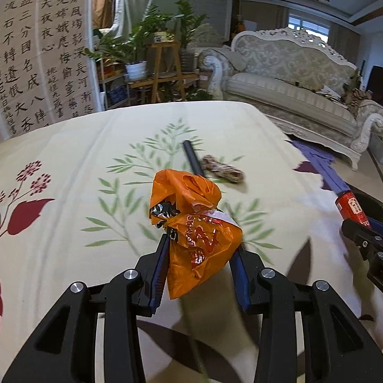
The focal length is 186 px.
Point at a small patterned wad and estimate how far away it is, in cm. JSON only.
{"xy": [222, 169], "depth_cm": 20.2}
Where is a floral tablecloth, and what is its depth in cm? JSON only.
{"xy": [60, 159], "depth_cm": 22.9}
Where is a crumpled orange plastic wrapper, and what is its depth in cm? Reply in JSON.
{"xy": [196, 223], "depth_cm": 9.6}
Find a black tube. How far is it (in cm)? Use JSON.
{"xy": [192, 157], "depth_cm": 22.2}
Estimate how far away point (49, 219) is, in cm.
15.5
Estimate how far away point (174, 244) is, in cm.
9.7
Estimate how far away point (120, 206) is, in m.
0.17
